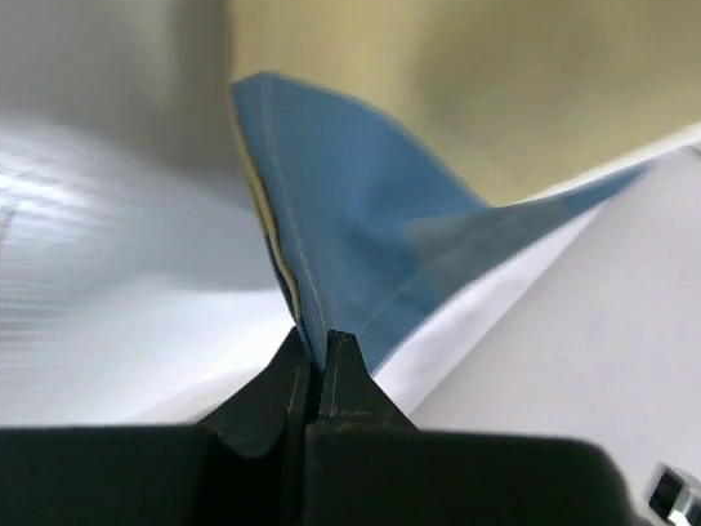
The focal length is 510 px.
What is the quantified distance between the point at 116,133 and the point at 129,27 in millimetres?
24

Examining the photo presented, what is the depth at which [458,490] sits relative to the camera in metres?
0.031

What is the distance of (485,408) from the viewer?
839 mm

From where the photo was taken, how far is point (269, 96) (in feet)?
0.455

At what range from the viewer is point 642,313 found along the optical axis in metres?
0.754

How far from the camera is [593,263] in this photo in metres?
0.788

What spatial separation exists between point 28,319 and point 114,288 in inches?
0.93

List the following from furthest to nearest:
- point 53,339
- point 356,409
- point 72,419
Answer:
point 72,419
point 53,339
point 356,409

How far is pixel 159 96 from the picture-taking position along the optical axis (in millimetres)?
115

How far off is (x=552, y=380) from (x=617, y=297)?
163 mm

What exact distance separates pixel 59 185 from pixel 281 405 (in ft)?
0.238

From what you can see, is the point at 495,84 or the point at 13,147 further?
the point at 495,84

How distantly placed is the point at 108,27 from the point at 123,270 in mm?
71

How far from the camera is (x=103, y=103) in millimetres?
107

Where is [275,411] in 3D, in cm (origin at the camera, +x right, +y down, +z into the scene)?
(-1.3, 2.5, 8.5)

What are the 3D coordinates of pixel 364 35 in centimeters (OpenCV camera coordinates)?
(0.4, -6.4, 14.4)

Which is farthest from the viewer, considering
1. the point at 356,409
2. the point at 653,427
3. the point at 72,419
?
the point at 653,427

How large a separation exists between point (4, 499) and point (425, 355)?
1.819 ft

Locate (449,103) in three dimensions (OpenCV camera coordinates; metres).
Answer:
(0.033, -0.053, 0.172)

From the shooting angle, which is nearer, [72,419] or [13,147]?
[13,147]

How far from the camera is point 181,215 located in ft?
0.480

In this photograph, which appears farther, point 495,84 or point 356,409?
point 495,84

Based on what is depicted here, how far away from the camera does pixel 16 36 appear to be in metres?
0.087
